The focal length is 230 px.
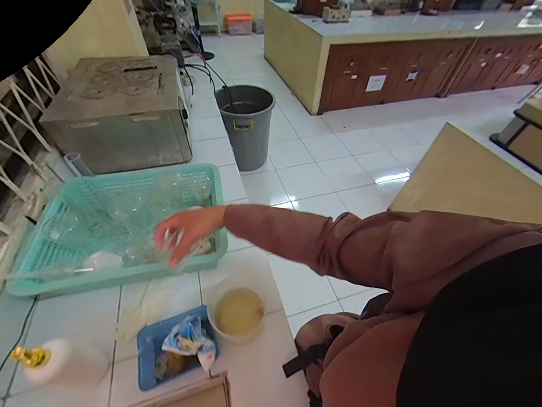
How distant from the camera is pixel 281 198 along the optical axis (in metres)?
2.173

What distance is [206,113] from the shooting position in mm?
1252

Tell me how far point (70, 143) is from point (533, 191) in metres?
1.998

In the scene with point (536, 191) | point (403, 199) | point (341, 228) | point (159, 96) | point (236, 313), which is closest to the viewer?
point (341, 228)

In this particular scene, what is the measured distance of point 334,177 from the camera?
2052mm

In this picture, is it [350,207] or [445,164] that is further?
[350,207]

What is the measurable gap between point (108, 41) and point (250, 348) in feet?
4.495

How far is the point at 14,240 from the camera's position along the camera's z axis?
0.556m

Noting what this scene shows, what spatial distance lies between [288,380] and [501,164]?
1439 millimetres

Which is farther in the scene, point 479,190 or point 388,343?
point 479,190

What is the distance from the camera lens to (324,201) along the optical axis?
2043mm

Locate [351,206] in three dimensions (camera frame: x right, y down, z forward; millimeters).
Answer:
(689, 24, 1981)

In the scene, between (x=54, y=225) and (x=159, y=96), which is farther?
(x=159, y=96)

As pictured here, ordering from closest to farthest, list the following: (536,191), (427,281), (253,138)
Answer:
(427,281) < (536,191) < (253,138)

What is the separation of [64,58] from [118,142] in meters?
0.576

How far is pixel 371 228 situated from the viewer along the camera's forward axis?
1.107 feet

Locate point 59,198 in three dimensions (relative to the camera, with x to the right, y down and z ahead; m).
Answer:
(-0.578, -0.013, 0.629)

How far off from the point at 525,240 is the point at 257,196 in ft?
6.536

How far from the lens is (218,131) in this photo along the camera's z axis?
108.4 centimetres

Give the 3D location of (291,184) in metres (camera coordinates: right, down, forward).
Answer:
(0.192, -0.175, 2.125)

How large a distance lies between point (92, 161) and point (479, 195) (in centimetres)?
189.3

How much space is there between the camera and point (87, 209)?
673 millimetres

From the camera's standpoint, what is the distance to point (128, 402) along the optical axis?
48.2 centimetres
